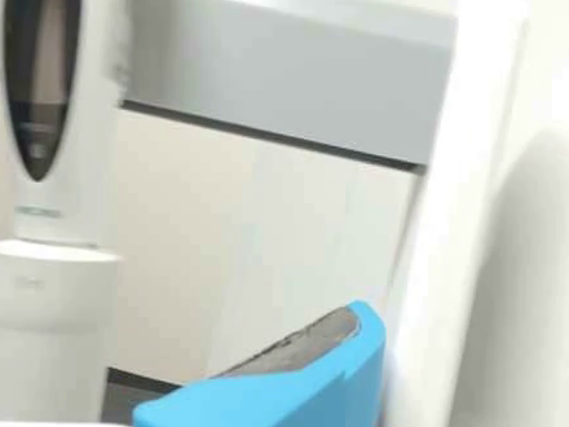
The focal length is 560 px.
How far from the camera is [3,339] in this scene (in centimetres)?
15.1

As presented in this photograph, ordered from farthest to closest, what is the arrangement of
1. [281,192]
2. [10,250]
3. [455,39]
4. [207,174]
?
[207,174] → [281,192] → [455,39] → [10,250]

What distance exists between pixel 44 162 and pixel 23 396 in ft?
0.208

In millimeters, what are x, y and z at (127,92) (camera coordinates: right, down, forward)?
(-50, -39, 185)

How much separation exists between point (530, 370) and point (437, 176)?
0.084 meters

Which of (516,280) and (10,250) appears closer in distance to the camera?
(10,250)

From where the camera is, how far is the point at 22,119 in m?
0.153

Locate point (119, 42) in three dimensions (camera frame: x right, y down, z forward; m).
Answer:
(-0.047, -0.049, 0.165)

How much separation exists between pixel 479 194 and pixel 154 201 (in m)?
0.868

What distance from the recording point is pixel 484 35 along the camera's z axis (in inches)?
6.98

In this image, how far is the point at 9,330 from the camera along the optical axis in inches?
5.91

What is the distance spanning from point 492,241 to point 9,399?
0.586ft

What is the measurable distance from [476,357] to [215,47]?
0.507 feet

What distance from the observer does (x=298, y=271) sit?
1.151 ft

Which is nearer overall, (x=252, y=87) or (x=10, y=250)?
(x=10, y=250)

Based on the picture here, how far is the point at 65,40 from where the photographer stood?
0.504ft

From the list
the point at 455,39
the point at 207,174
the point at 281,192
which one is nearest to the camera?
the point at 455,39

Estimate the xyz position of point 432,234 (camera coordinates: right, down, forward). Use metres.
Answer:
(0.045, 0.007, 0.173)

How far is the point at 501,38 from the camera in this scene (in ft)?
0.579

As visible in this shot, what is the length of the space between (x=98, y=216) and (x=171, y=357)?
89.2 centimetres

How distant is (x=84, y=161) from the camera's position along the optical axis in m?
0.157

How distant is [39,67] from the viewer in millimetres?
153

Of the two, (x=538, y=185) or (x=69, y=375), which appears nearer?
(x=69, y=375)
